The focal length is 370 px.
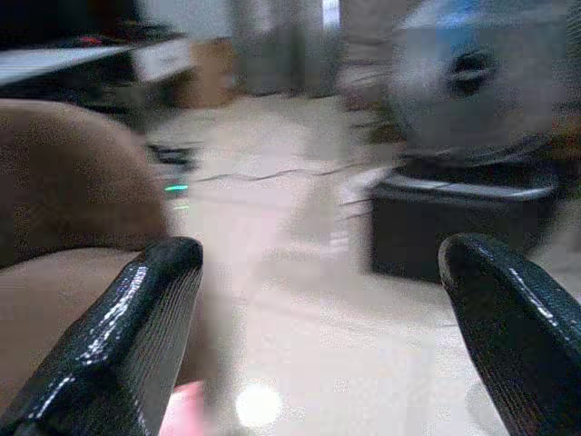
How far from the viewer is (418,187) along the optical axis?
1034mm

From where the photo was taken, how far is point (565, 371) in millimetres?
59

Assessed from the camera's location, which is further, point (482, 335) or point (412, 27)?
point (412, 27)

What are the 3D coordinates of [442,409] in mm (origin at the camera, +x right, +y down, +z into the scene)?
(352, 445, 856)

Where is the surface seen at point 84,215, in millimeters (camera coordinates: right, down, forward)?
(-486, -7, 861)

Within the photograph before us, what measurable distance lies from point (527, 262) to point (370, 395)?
3.052ft

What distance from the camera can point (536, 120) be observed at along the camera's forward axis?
877 mm

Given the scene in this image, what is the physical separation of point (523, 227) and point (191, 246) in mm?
1146

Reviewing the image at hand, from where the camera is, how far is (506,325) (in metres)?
0.073

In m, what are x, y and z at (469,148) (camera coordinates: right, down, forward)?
(0.467, -0.185, 0.964)

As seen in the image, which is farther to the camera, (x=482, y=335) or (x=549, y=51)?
(x=549, y=51)

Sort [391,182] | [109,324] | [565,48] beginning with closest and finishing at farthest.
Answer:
[109,324] < [565,48] < [391,182]

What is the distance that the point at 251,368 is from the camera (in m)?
0.985

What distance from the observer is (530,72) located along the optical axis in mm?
845

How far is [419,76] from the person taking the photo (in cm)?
93.6

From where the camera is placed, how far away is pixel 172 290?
78mm

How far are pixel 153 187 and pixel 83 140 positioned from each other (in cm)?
19.7

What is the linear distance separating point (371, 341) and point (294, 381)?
0.781 feet

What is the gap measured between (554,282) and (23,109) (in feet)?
3.552

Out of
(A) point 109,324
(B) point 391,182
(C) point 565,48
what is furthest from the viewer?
(B) point 391,182

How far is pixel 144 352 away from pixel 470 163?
1076 millimetres

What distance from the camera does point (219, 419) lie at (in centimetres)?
88.6

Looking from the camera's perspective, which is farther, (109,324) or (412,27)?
(412,27)
